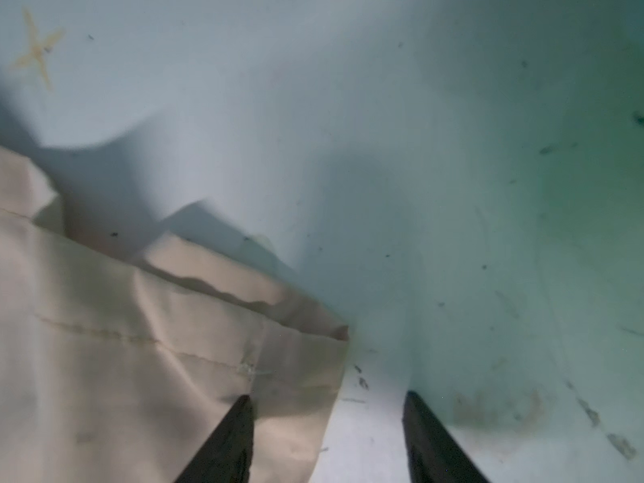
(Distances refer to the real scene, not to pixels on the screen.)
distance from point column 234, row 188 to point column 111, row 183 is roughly 5.6 centimeters
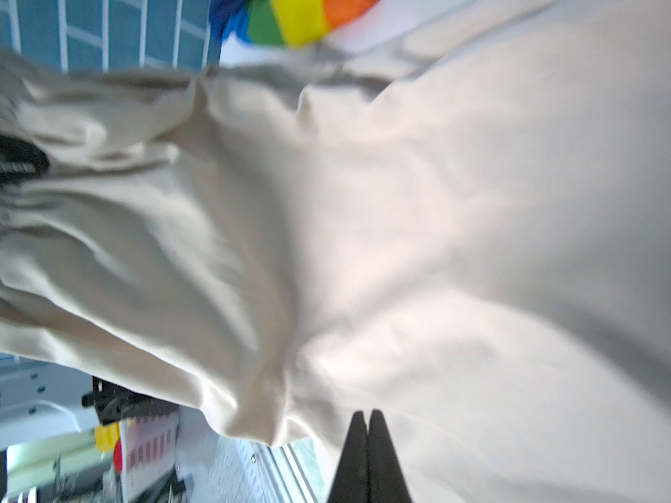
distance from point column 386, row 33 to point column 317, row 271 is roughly 15.7 centimeters
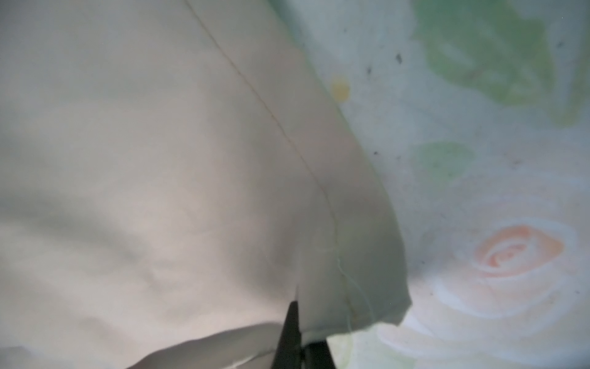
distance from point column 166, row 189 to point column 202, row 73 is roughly 4.7 centimeters
